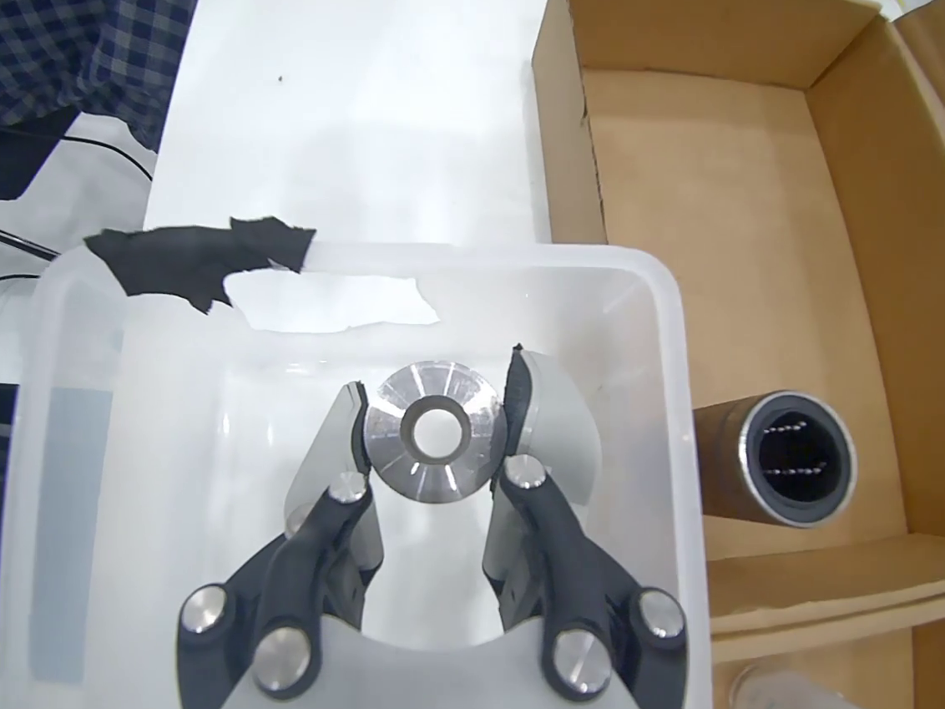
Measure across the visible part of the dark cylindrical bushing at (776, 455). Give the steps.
Physical size ≈ 4.7 cm
Opposite edges: (770, 394), (783, 525)
Size in the image = √((783 − 770)² + (525 − 394)²) = 132 px
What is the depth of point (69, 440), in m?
0.12
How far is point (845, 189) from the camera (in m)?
0.23
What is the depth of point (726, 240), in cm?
23.1
